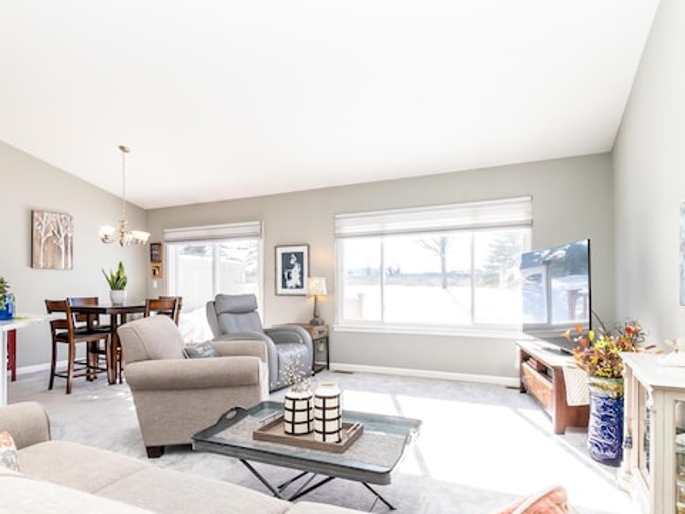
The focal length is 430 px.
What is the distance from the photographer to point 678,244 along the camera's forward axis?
7.50 ft

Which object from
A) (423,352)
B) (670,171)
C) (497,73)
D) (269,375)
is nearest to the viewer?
(670,171)

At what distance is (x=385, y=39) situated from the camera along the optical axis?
2840 mm

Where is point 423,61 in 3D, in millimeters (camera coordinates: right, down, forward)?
(565, -1363, 3021)

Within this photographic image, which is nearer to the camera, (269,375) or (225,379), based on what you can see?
(225,379)

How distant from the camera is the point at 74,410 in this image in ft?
11.5

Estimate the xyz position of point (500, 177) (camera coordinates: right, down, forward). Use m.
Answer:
(1.63, -0.82, 4.44)

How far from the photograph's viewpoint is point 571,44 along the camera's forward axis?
9.12 feet

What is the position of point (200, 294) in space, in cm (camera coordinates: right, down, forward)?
(-213, 56, 633)

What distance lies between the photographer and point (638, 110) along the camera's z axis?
3038 mm

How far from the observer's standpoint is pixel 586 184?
13.5ft

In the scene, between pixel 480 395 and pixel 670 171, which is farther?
pixel 480 395

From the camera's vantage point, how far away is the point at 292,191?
552 centimetres

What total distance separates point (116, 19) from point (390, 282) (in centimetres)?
356

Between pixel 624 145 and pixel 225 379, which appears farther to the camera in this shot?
pixel 624 145

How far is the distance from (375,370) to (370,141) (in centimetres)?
256

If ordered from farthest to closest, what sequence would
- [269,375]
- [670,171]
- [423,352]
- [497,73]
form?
[423,352]
[269,375]
[497,73]
[670,171]

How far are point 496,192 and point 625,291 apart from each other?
1.51 meters

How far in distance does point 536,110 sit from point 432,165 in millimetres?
1256

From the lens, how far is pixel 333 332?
17.0 feet

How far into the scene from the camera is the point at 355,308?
17.1 ft

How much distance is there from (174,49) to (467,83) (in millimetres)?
2161

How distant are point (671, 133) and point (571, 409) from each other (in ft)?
6.06
